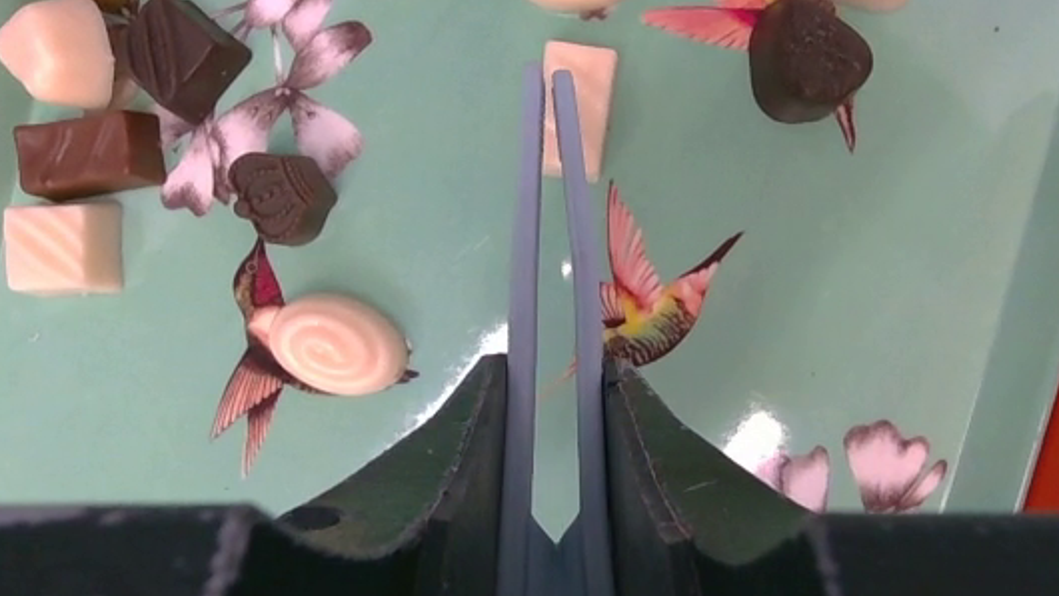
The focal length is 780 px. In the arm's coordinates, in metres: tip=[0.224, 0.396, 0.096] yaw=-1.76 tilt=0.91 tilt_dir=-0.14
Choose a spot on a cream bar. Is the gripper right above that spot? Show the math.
Cream bar: at (62, 251)
Going straight down, the gripper lands at: (577, 351)
Error right in the picture ≈ -0.139 m
Error up in the picture ≈ 0.028 m
Picture right, in the arm's axes = (cos(yaw), sin(yaw)) = (cos(-1.76), sin(-1.76)) = (-0.188, -0.982)
Picture up, in the arm's axes = (-sin(yaw), cos(yaw)) = (0.982, -0.188)
Move = error right × picture right + error up × picture up = -0.139 × (-0.188, -0.982) + 0.028 × (0.982, -0.188) = (0.054, 0.131) m
Goal = tip + move = (0.224, 0.396) + (0.054, 0.131) = (0.278, 0.527) m
Distance to move = √(0.054² + 0.131²) = 0.142 m
Lined up (within 0.02 m)? 0.142 ≥ 0.02, so no
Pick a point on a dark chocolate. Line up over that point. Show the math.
Dark chocolate: at (808, 61)
Going straight down, the gripper lands at: (577, 351)
Error right in the picture ≈ 0.061 m
Error up in the picture ≈ 0.075 m
Picture right, in the arm's axes = (cos(yaw), sin(yaw)) = (cos(-1.76), sin(-1.76)) = (-0.188, -0.982)
Picture up, in the arm's axes = (-sin(yaw), cos(yaw)) = (0.982, -0.188)
Move = error right × picture right + error up × picture up = 0.061 × (-0.188, -0.982) + 0.075 × (0.982, -0.188) = (0.062, -0.074) m
Goal = tip + move = (0.224, 0.396) + (0.062, -0.074) = (0.286, 0.322) m
Distance to move = √(0.062² + (-0.074)²) = 0.097 m
Lined up before moving (within 0.02 m)? 0.097 ≥ 0.02, so no
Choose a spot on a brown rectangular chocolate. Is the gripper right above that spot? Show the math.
Brown rectangular chocolate: at (98, 153)
Going straight down, the gripper lands at: (577, 351)
Error right in the picture ≈ -0.128 m
Error up in the picture ≈ 0.055 m
Picture right, in the arm's axes = (cos(yaw), sin(yaw)) = (cos(-1.76), sin(-1.76)) = (-0.188, -0.982)
Picture up, in the arm's axes = (-sin(yaw), cos(yaw)) = (0.982, -0.188)
Move = error right × picture right + error up × picture up = -0.128 × (-0.188, -0.982) + 0.055 × (0.982, -0.188) = (0.078, 0.115) m
Goal = tip + move = (0.224, 0.396) + (0.078, 0.115) = (0.302, 0.511) m
Distance to move = √(0.078² + 0.115²) = 0.139 m
Lined up (within 0.02 m)? 0.139 ≥ 0.02, so no
